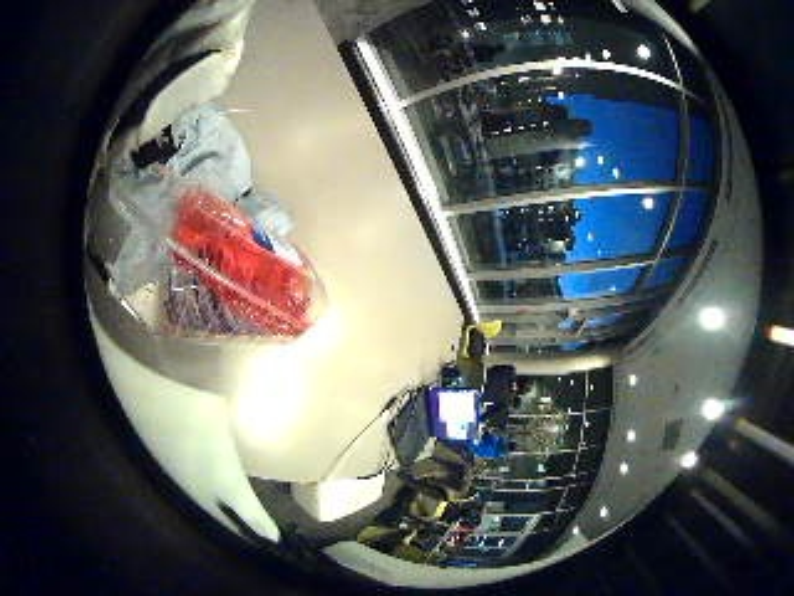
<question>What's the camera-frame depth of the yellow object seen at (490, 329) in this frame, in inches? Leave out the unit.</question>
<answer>88.1</answer>
